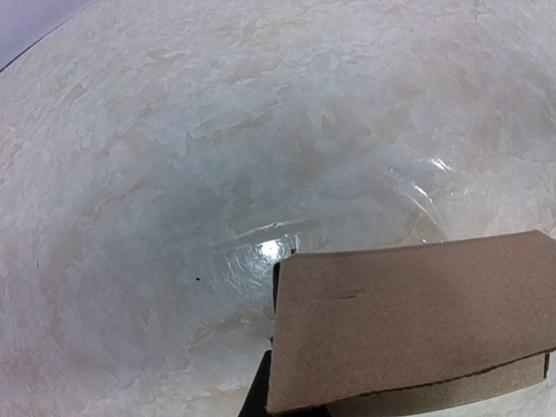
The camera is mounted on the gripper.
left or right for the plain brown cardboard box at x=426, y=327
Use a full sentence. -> The lateral correction needed for the plain brown cardboard box at x=426, y=327 is to the right.
